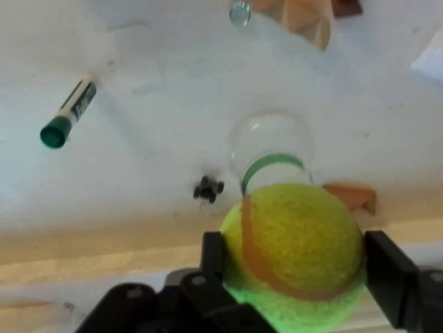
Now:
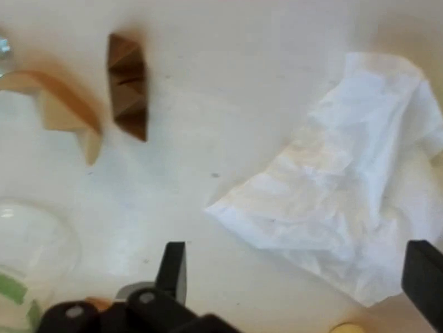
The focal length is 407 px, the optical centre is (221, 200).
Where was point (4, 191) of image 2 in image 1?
[254, 106]
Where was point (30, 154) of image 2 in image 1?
[269, 67]
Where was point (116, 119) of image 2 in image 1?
[336, 3]
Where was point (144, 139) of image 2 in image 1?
[360, 11]
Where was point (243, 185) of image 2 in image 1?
[442, 30]
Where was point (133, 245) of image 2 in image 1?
[354, 122]
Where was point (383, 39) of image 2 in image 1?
out of view
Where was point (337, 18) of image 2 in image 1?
out of view
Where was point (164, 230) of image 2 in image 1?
[378, 98]
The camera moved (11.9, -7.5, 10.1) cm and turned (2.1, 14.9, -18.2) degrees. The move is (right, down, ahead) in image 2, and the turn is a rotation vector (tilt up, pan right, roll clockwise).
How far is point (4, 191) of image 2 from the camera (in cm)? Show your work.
In image 1: (254, 106)
Lens distortion: small
With the camera's turn undone = (254, 106) rotated by (-2.1, -14.9, 18.2) degrees = (175, 119)
Disparity in x = 175 − 4 = 171 px
Pixels from centre = 175 − 221 = -46 px
Depth = (focal length × move right − pixels from centre × move ahead) ÷ disparity = (407 × 11.9 − (-46) × 10.1) ÷ 171 = (4843.3 − (-464.6)) ÷ 171 = 5307.9 ÷ 171 = 31.0 cm
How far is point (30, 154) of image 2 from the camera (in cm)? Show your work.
In image 1: (269, 67)
Lens distortion: small
With the camera's turn undone = (269, 67) rotated by (-2.1, -14.9, 18.2) degrees = (201, 89)
Disparity in x = 201 − 30 = 171 px
Pixels from centre = 201 − 221 = -20 px
Depth = (focal length × move right − pixels from centre × move ahead) ÷ disparity = (407 × 11.9 − (-20) × 10.1) ÷ 171 = (4843.3 − (-202)) ÷ 171 = 5045.3 ÷ 171 = 29.5 cm
